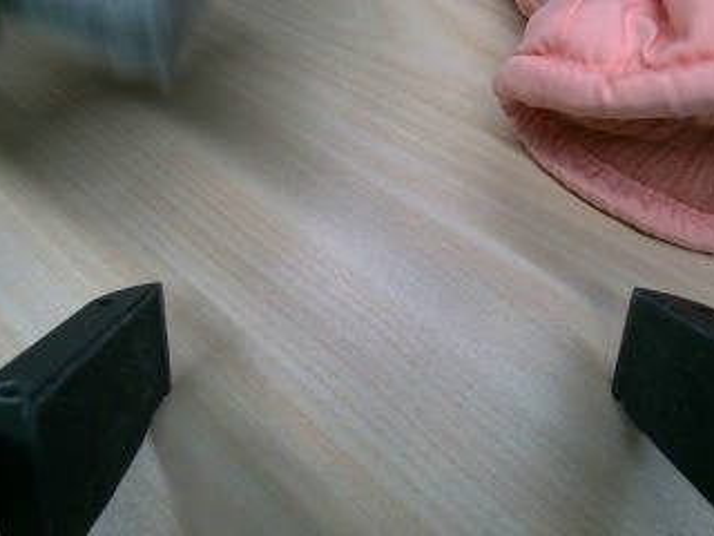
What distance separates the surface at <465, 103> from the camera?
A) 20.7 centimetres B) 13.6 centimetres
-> B) 13.6 centimetres
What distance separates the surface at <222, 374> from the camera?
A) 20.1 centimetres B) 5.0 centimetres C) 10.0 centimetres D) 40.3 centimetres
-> C) 10.0 centimetres
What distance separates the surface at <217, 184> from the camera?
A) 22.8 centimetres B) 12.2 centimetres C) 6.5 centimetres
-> B) 12.2 centimetres
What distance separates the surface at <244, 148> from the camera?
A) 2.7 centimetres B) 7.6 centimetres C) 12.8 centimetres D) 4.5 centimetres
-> C) 12.8 centimetres
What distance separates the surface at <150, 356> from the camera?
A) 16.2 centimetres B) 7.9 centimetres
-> B) 7.9 centimetres
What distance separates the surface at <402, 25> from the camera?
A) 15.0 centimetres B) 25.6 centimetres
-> A) 15.0 centimetres
